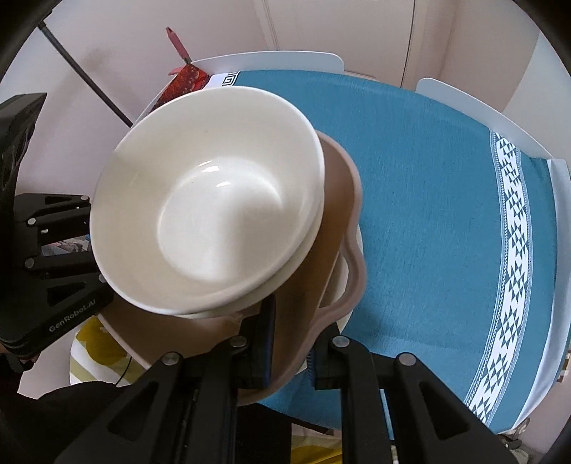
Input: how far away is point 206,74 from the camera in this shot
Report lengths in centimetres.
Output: 27.6
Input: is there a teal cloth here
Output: yes
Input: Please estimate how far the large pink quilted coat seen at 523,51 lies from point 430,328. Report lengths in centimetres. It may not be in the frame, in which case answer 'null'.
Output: null
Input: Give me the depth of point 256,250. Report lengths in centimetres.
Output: 11.1
